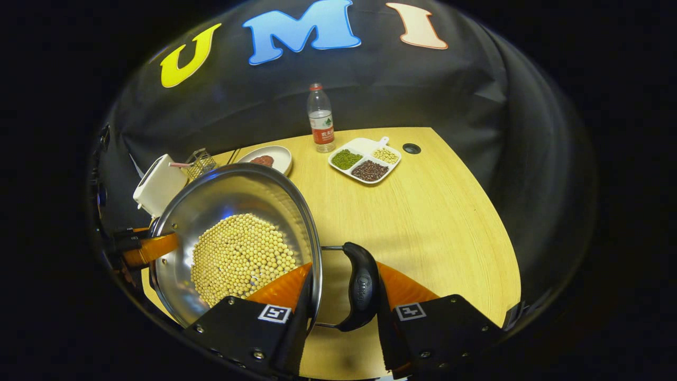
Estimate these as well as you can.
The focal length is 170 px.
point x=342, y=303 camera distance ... 21 centimeters
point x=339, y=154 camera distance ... 44 centimeters
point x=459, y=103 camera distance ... 41 centimeters
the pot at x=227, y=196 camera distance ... 20 centimeters
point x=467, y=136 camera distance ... 49 centimeters
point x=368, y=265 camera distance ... 10 centimeters
